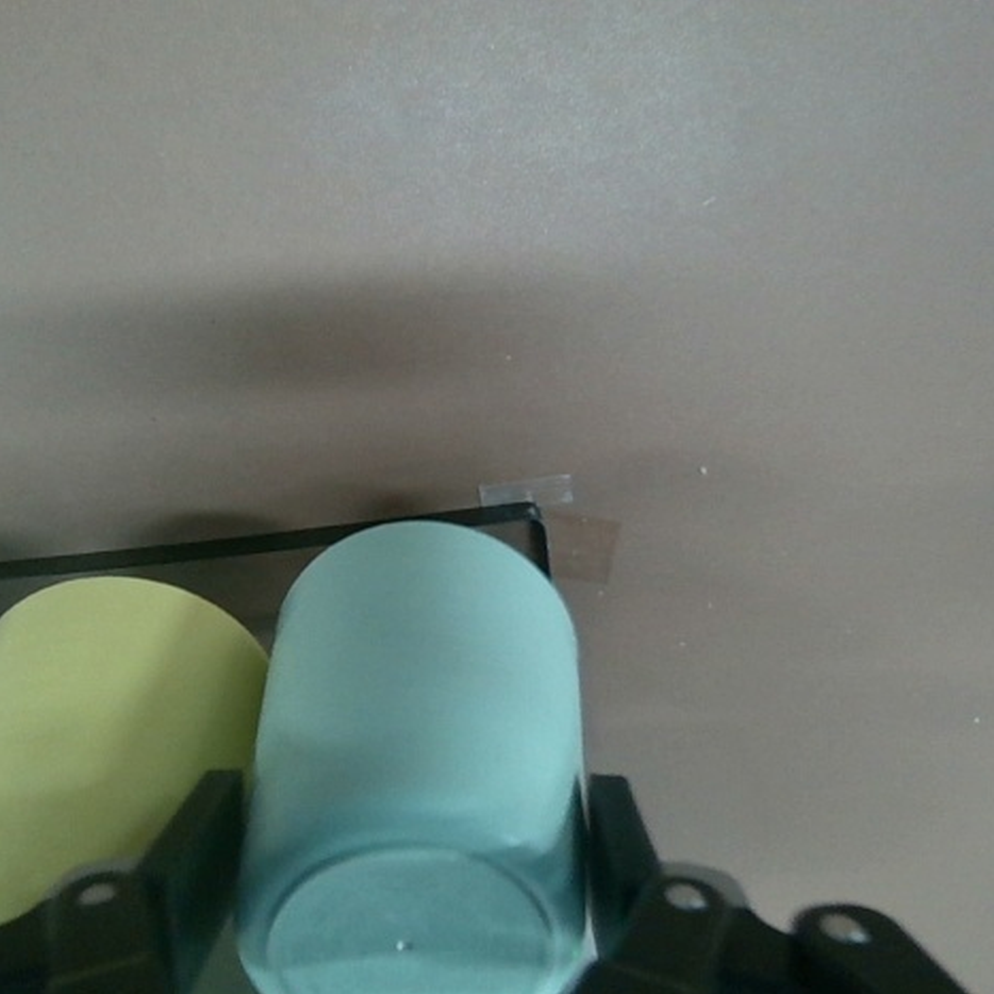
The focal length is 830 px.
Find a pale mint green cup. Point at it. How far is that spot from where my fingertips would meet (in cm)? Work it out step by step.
Where the fingertips would meet: pixel (421, 811), depth ≈ 16.4 cm
Pale mint green cup: pixel (411, 890), depth ≈ 12.7 cm
Ahead = object depth - fingertip depth = 12.7 - 16.4 = -3.7 cm
Right of the fingertips ≈ 0.1 cm
Down from the fingertips ≈ -0.1 cm
Distance = sqrt(ahead^2 + right^2 + down^2) = sqrt((-3.7)^2 + 0.1^2 + (-0.1)^2) = 3.7 cm
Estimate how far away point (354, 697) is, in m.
0.149
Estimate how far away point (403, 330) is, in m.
0.254
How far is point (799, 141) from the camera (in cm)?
23.9
